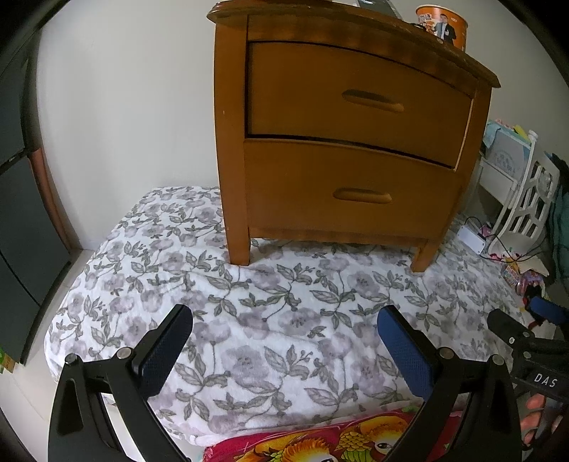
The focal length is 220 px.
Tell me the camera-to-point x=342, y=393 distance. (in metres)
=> 0.268 m
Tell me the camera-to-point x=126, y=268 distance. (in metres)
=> 0.426 m
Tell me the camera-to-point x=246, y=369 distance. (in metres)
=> 0.297 m
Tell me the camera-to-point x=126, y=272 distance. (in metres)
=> 0.418 m
